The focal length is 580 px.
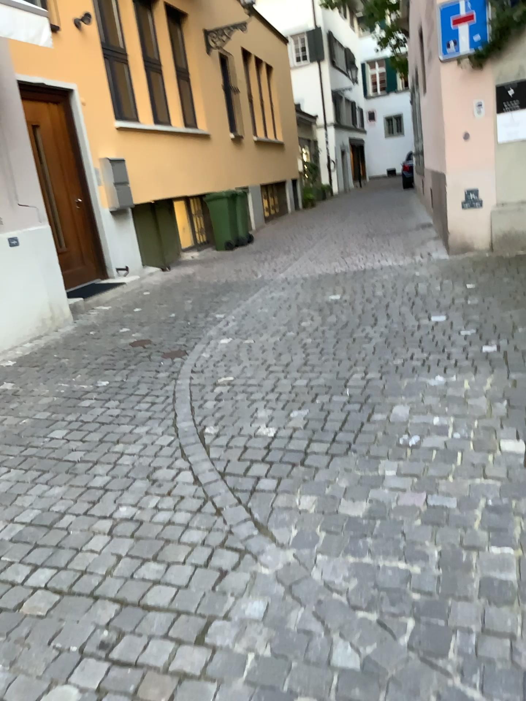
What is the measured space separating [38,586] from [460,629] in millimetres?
1418

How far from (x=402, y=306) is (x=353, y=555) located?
3170 millimetres

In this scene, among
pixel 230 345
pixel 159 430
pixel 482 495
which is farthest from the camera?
pixel 230 345

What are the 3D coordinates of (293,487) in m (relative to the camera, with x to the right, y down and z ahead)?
(0.14, 0.63, 2.52)

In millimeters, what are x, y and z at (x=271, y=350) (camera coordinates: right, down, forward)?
(70, 57, 4309)

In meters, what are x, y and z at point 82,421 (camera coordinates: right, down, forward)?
(-1.07, 0.47, 3.49)

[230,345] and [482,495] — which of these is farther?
[230,345]

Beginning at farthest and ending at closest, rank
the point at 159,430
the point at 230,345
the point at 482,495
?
the point at 230,345
the point at 159,430
the point at 482,495

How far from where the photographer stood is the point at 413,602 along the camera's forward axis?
70.7 inches

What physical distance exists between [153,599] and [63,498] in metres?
0.89

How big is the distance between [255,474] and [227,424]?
0.58 meters

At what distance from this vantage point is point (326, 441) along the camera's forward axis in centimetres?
287

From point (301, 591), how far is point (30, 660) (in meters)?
0.85

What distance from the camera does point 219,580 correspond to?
201 centimetres

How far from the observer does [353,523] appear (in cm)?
222

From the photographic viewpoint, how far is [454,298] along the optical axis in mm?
4871

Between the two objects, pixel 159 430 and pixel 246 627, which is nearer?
pixel 246 627

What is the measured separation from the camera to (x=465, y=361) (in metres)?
3.54

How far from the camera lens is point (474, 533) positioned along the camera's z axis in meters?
2.06

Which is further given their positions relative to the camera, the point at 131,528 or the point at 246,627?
the point at 131,528

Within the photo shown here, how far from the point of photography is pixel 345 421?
9.96ft

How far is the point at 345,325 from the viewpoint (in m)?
4.64

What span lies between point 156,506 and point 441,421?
143cm
